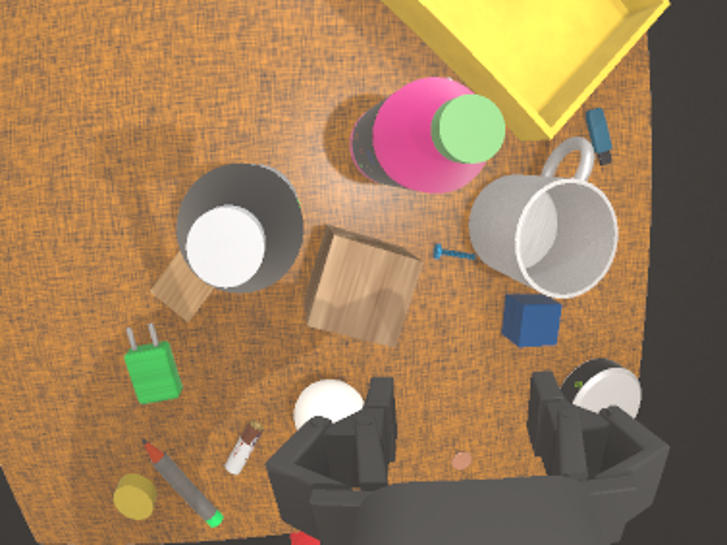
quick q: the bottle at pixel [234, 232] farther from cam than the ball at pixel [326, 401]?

Nope

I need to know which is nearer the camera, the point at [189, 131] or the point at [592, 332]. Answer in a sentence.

In the comparison between the point at [189, 131] and the point at [592, 332], the closer to the camera is the point at [189, 131].

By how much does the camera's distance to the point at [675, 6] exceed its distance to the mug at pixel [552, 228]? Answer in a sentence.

The distance from the camera to the point at [675, 6] exceeds that to the mug at pixel [552, 228] by 666 mm.

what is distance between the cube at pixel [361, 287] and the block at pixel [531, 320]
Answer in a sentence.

As the crow flies, the cube at pixel [361, 287] to the block at pixel [531, 320] is 147 mm.

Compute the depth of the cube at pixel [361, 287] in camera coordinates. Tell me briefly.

The depth of the cube at pixel [361, 287] is 327 mm.

